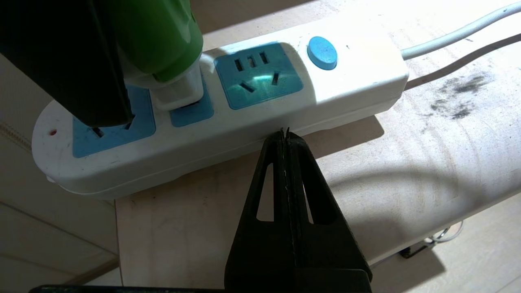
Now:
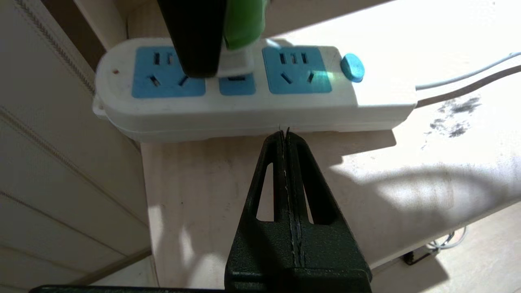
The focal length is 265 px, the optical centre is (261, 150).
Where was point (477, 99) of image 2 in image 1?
[481, 78]
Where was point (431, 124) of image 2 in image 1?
[432, 105]
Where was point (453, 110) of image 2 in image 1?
[456, 90]
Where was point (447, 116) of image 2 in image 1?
[449, 97]
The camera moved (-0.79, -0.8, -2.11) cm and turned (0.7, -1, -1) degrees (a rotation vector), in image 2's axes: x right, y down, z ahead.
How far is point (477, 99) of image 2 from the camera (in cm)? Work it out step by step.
Match in image 1: (481, 78)
Lens distortion: small
With the camera's turn undone = (481, 78) rotated by (-0.7, 1, 1) degrees = (489, 84)
Disparity in y = 84 − 99 = -15 px
Pixels from centre = 84 − 150 = -66 px
Depth = (focal length × move down − pixels from centre × move ahead) ÷ disparity = (265 × (-0.8) − (-66) × (-2.11)) ÷ (-15) = (-212 − 139.26) ÷ (-15) = -351.26 ÷ (-15) = 23.4 cm
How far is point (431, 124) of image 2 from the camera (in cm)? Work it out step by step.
Match in image 1: (432, 105)
Lens distortion: small
With the camera's turn undone = (432, 105) rotated by (-0.7, 1, 1) degrees = (439, 111)
Disparity in y = 111 − 124 = -13 px
Pixels from centre = 111 − 150 = -39 px
Depth = (focal length × move down − pixels from centre × move ahead) ÷ disparity = (265 × (-0.8) − (-39) × (-2.11)) ÷ (-13) = (-212 − 82.29) ÷ (-13) = -294.29 ÷ (-13) = 22.6 cm
